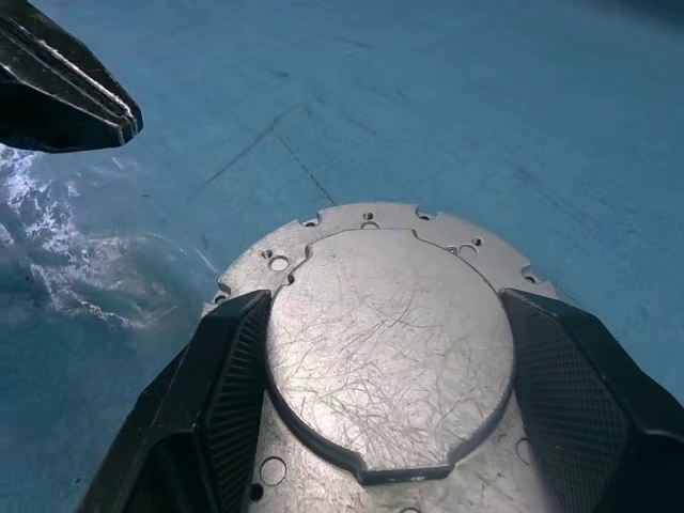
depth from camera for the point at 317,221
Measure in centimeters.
Its depth is about 12.6 centimeters.
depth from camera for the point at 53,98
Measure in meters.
Somewhere near 0.083 meters.
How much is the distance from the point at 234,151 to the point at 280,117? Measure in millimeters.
35 millimeters
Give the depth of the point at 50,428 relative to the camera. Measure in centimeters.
The camera is 11.7 centimeters from the point at 50,428.
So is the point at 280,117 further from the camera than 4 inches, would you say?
Yes
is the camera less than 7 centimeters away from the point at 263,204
No
